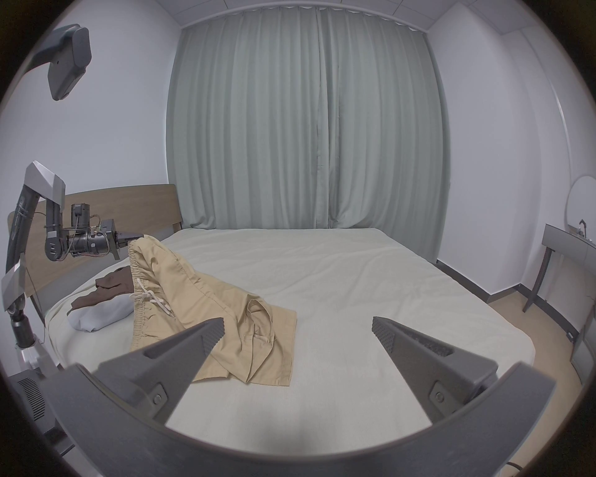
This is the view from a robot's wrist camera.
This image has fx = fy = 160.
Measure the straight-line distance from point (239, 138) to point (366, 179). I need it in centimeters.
About 118.5 centimeters
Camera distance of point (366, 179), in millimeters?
About 1302 millimeters
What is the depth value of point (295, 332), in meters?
About 0.386 meters
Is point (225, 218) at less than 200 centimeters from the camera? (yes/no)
Yes
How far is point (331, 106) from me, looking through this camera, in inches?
About 43.3 inches
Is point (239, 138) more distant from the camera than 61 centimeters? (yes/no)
Yes
